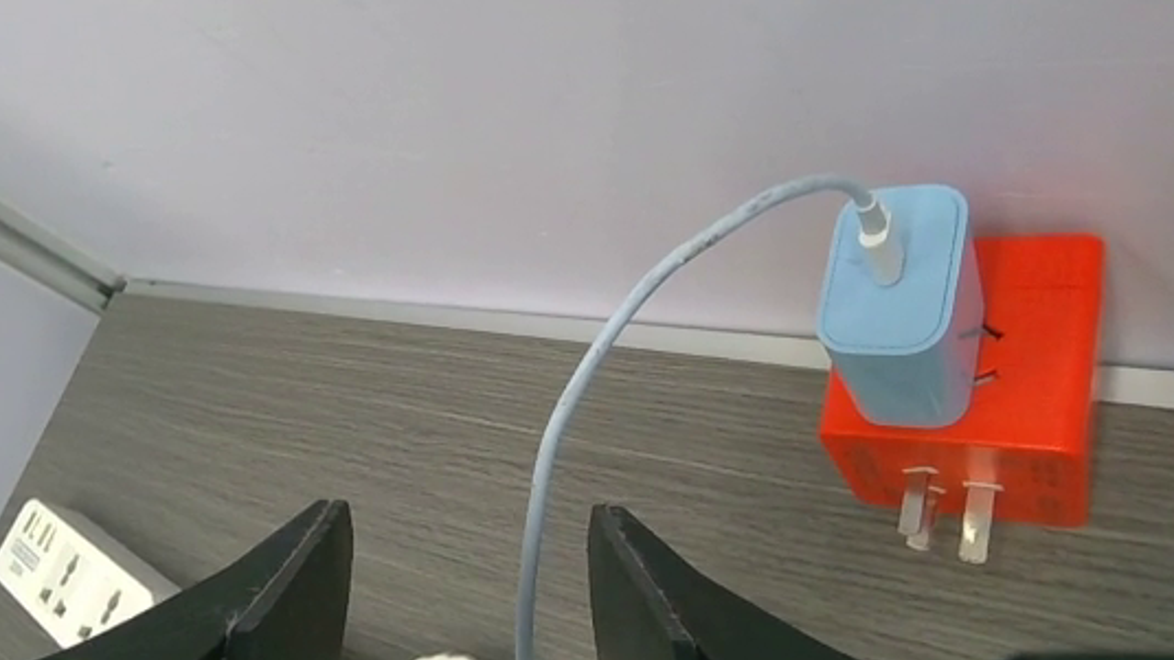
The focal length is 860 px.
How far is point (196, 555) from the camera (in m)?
0.433
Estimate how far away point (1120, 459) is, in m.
0.235
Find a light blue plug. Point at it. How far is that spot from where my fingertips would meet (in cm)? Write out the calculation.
Where the fingertips would meet: pixel (465, 528), depth ≈ 14.9 cm
Light blue plug: pixel (900, 343), depth ≈ 17.6 cm
Ahead = object depth - fingertip depth = 17.6 - 14.9 = 2.7 cm
Right of the fingertips ≈ 8.9 cm
Down from the fingertips ≈ -3.5 cm
Total distance = √(ahead² + right² + down²) = √(2.7² + 8.9² + (-3.5)²) = 9.9 cm
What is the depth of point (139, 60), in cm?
30.5
